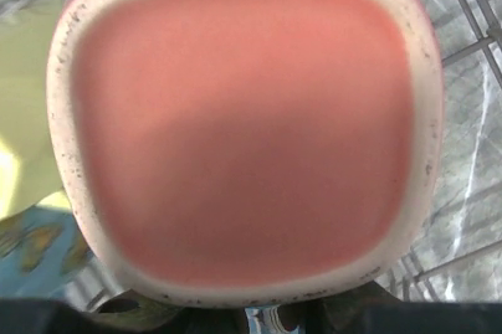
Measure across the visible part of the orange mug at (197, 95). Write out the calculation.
Actual size ≈ 5.8 cm
Opposite edges: (49, 108), (441, 75)
Size in the image = sqrt((441 - 49)^2 + (108 - 75)^2) = 393 px
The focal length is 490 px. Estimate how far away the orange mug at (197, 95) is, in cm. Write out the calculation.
Distance = focal length * actual size / size in the image = 490 * 5.8 / 393 = 7.2 cm
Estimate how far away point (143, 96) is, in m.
0.07
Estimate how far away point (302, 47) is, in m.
0.07
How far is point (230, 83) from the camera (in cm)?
7.1
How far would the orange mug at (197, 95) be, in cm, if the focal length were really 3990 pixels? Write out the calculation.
Distance = focal length * actual size / size in the image = 3990 * 5.8 / 393 = 58.9 cm
